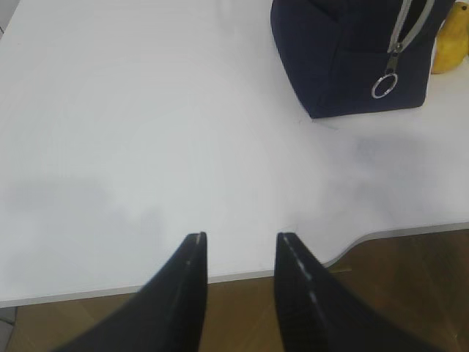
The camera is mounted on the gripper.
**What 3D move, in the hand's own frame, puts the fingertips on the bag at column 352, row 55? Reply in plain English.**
9.0 cm to the right, 5.3 cm up and 20.4 cm forward to reach the bag at column 352, row 55.

